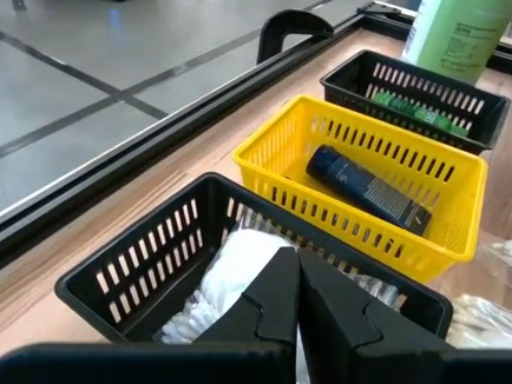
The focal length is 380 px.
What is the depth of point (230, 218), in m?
0.240
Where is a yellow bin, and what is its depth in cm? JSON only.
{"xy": [431, 171], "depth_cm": 29.3}
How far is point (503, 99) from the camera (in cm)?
36.1
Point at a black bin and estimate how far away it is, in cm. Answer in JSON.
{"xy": [371, 73], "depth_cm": 41.7}
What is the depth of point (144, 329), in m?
0.212
